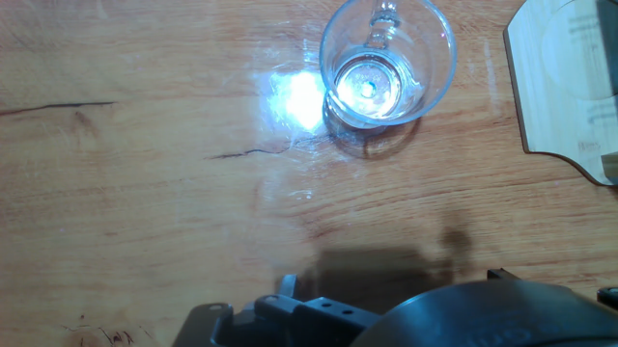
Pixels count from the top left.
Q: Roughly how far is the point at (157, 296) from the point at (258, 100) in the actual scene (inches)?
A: 8.4 in.
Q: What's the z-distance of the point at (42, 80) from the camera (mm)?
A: 423 mm.
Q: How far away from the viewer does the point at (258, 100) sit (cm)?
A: 42.3 cm.
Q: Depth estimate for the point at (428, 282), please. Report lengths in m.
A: 0.427 m.
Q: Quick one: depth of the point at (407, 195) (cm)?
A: 42.5 cm.
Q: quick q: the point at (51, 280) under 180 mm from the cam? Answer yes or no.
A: No.
